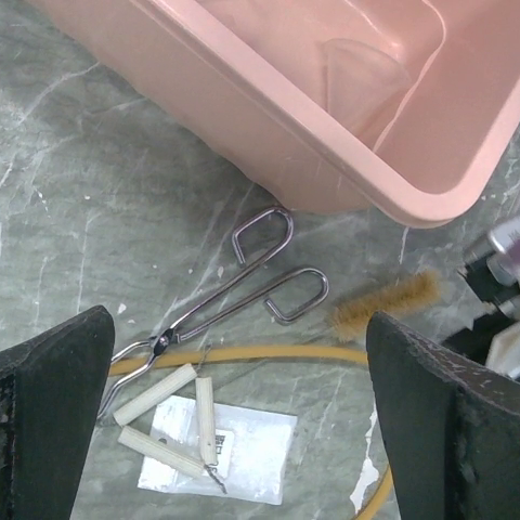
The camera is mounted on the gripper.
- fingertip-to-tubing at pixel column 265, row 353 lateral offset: right by 1.1 centimeters
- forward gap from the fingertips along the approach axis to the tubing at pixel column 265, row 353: 7.3 centimeters
